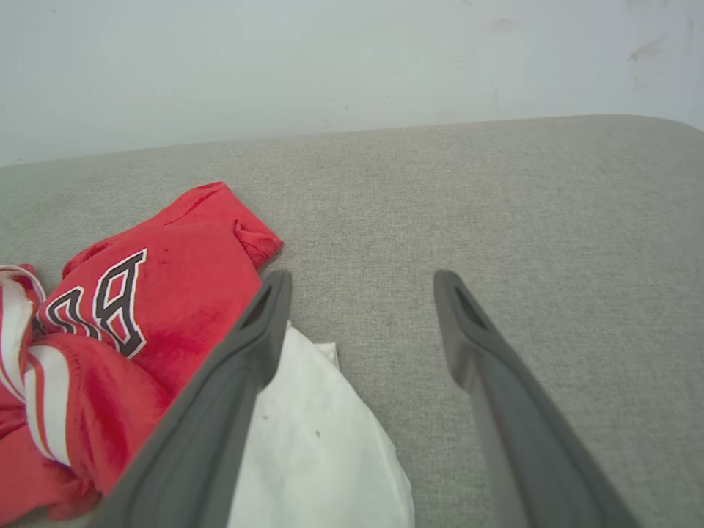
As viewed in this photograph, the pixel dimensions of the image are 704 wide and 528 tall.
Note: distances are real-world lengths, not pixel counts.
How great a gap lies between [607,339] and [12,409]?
1.081 feet

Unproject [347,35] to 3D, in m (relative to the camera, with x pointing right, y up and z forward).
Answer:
(-0.007, 0.324, 0.498)

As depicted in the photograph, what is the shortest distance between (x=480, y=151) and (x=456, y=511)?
1.013 feet

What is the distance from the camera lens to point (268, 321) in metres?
0.085

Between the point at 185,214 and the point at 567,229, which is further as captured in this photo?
the point at 185,214

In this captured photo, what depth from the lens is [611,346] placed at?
7.65 inches

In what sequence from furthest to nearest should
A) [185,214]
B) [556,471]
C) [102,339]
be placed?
1. [185,214]
2. [102,339]
3. [556,471]

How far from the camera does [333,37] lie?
0.501 m

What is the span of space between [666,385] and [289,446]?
194 mm

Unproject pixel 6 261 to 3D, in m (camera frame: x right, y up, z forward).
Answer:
(-0.308, 0.002, 0.313)

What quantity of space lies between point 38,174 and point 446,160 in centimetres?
52.0

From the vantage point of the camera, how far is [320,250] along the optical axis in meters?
0.270

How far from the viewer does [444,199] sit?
11.68 inches

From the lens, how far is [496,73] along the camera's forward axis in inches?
20.22

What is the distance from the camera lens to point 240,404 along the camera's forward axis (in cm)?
7.0

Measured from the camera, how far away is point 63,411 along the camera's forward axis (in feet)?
0.535

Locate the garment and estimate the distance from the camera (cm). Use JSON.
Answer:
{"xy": [184, 250], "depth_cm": 23.2}

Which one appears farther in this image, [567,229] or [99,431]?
[567,229]
